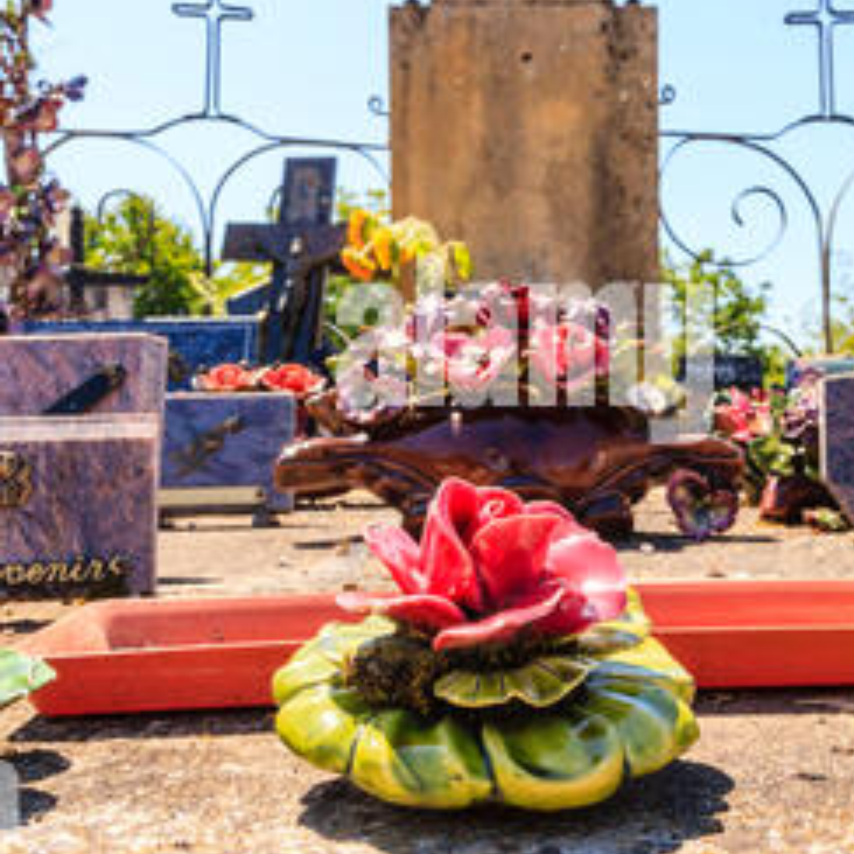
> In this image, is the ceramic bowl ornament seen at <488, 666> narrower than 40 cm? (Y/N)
Y.
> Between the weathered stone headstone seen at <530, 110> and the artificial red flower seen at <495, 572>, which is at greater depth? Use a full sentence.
When the weathered stone headstone seen at <530, 110> and the artificial red flower seen at <495, 572> are compared by camera distance, the farther is the weathered stone headstone.
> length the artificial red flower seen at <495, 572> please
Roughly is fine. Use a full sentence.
Tip to tip, the artificial red flower seen at <495, 572> measures about 14 cm.
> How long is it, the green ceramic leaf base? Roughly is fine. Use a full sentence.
The physical length of the green ceramic leaf base comes to roughly 20 cm.
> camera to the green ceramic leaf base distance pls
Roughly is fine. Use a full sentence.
From where the picture was taken, the green ceramic leaf base is about 87 cm away.
